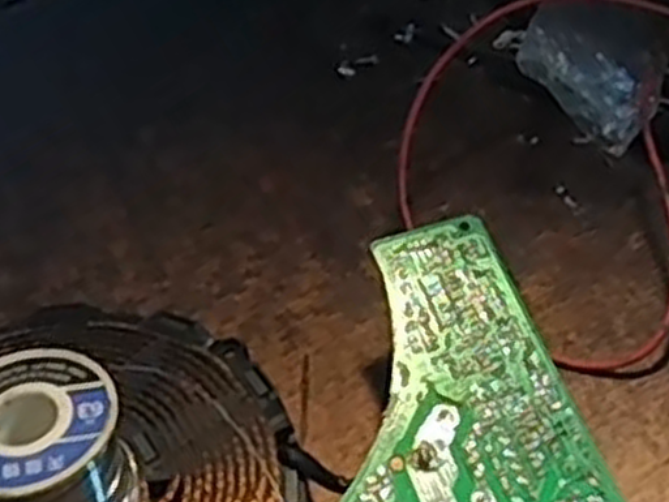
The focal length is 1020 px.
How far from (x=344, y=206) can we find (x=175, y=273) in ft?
0.268

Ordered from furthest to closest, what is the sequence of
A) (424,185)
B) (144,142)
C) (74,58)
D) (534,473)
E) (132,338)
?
(74,58) > (144,142) > (424,185) > (132,338) > (534,473)

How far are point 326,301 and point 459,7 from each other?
23.8cm

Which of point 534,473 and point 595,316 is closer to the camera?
point 534,473

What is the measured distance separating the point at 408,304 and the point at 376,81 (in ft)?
0.702

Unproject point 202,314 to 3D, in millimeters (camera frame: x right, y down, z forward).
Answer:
(-54, 26, 431)

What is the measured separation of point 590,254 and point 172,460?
191 millimetres

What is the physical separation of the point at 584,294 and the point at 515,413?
3.81 inches

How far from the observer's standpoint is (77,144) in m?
0.525

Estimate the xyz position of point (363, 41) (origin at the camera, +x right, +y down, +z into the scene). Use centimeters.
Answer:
(1.6, -11.7, 56.7)

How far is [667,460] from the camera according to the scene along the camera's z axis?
14.00 inches

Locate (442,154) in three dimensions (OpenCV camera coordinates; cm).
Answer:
(5.2, -4.6, 48.7)

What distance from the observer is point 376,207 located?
467mm

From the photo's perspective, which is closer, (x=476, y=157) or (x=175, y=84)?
(x=476, y=157)

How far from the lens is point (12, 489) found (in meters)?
0.299

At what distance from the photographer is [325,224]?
464 mm

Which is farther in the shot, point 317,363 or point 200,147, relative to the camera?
point 200,147

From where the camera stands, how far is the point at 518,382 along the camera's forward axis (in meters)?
0.343

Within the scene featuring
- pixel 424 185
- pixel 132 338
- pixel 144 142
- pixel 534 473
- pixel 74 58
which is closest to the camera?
pixel 534 473

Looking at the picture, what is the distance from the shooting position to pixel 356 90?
1.758 feet

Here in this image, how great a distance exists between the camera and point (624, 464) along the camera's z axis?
355mm

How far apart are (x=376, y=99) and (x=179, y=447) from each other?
23.1 cm

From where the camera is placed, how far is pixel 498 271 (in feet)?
1.194
